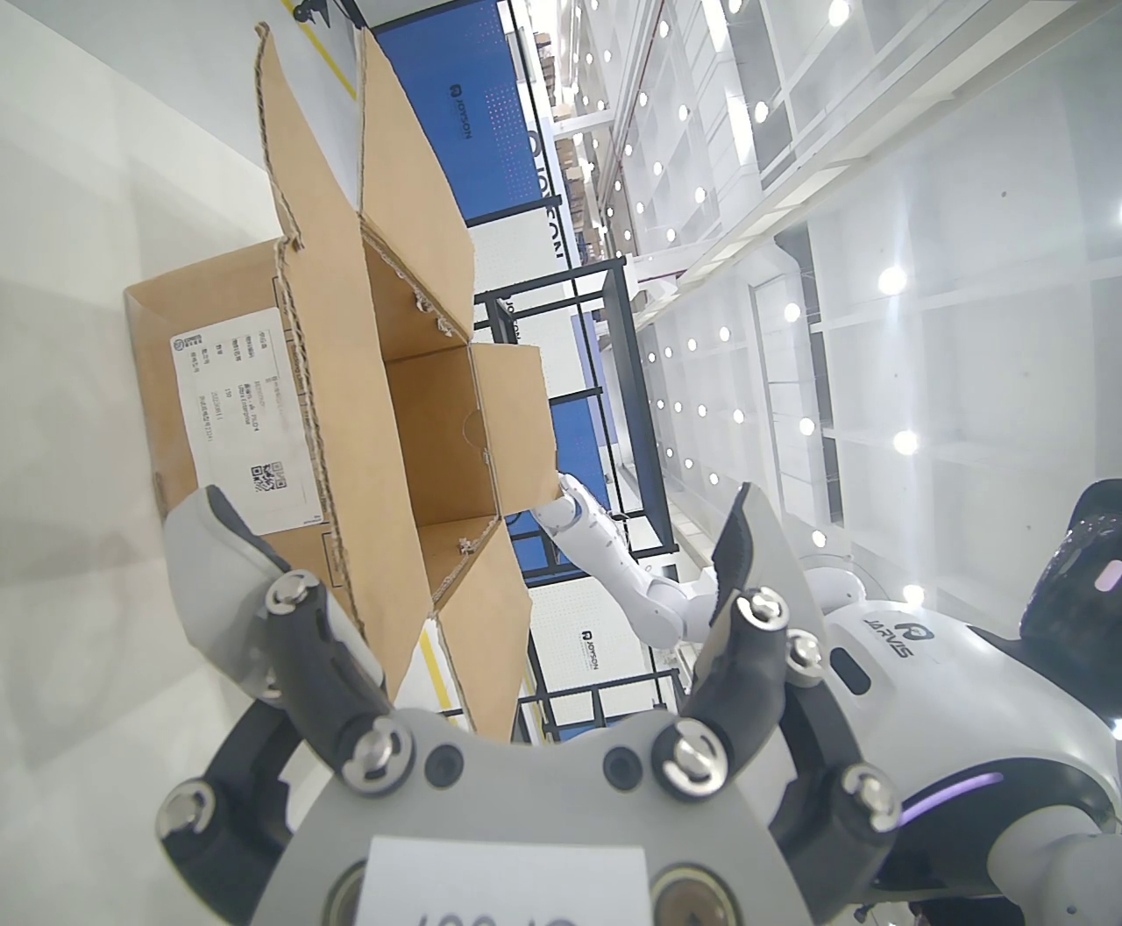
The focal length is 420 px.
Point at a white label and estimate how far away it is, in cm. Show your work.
Position in the image: (237, 420)
Opposite edges: (221, 322), (268, 533)
Apparent size = √((268 − 221)² + (533 − 322)²) = 216 px
Actual size ≈ 12.8 cm
Distance from the camera = focal length × actual size / apparent size = 420 × 12.8 / 216 = 24.9 cm
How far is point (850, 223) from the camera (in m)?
4.072
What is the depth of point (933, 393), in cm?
376.4
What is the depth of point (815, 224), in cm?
443.7
